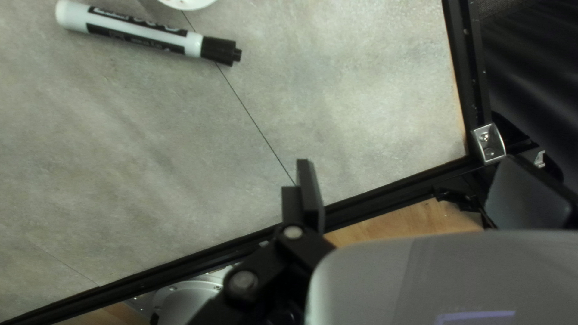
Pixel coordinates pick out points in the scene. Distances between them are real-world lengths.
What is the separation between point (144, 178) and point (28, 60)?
12.8cm

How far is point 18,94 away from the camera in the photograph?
0.845 feet

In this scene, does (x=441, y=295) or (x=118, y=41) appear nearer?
(x=441, y=295)

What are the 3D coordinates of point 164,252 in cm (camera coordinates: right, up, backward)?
(-14.3, -10.3, -38.0)

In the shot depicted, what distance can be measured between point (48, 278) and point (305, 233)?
1.471 ft

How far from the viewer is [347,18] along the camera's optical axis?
22.8cm

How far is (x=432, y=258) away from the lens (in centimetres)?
7.6

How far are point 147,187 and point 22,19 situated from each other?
0.16 meters

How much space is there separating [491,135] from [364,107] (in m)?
0.12

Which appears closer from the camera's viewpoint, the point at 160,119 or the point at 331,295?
the point at 331,295

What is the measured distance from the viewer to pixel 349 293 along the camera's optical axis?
70 mm

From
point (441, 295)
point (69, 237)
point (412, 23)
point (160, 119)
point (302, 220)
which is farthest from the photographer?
point (69, 237)

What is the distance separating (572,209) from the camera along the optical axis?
0.11 meters

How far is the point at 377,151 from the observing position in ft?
0.98

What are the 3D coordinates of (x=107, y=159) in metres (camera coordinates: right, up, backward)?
(-0.166, 0.005, -0.299)

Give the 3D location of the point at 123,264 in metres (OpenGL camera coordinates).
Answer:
(-0.197, -0.120, -0.392)

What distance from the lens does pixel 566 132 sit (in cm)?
33.2

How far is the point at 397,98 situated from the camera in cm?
26.6

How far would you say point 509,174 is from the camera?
0.14 m

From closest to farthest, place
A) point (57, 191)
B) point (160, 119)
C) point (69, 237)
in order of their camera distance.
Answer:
point (160, 119) → point (57, 191) → point (69, 237)

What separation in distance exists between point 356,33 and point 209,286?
0.35m

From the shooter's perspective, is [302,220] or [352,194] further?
[352,194]

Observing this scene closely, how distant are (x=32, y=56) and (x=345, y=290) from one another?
11.17 inches
